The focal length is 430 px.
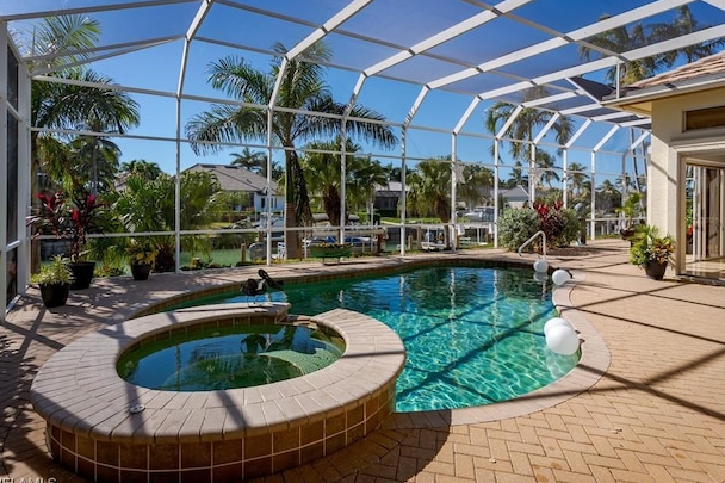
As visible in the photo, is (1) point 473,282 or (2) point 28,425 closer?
(2) point 28,425

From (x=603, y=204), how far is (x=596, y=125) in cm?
2261

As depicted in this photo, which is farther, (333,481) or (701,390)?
(701,390)

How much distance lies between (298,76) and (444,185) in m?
14.3

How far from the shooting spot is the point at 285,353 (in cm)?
489

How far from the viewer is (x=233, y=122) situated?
13.3 metres

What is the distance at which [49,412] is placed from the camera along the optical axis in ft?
8.75

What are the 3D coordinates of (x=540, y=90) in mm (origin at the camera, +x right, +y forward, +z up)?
(5377, 13143, 4571)

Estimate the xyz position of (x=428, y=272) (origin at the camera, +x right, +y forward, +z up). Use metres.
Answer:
(1.69, 11.08, -0.80)

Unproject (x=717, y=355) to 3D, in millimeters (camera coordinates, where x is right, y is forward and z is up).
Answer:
(3711, 4566, -1199)

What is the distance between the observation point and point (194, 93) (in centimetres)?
958

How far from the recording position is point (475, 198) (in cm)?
3292

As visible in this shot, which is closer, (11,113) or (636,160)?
(11,113)

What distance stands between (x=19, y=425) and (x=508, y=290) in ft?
26.3

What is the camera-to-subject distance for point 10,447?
271cm

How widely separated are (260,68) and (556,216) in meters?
10.4

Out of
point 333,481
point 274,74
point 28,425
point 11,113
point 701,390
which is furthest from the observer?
point 274,74

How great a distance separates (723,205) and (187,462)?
13.7 metres

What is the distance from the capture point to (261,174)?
40717mm

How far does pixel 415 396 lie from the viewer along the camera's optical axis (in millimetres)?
4265

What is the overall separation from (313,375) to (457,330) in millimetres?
3336

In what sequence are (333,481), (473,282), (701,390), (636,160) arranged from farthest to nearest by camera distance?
(636,160) > (473,282) > (701,390) > (333,481)

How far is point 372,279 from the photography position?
9968mm
